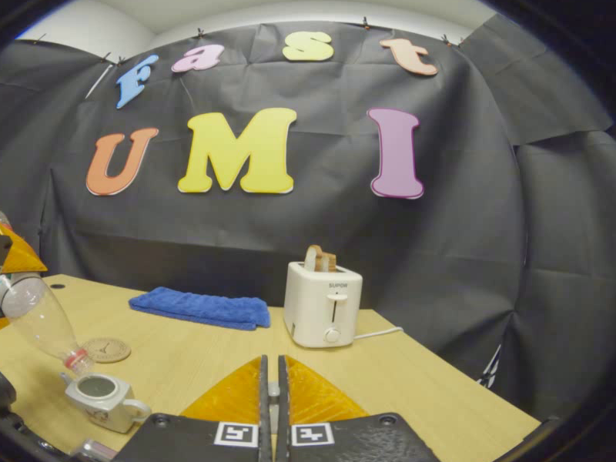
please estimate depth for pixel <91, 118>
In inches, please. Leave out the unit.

26.4

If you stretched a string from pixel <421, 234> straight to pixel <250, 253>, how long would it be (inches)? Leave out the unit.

19.1

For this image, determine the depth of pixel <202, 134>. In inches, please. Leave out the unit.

28.3

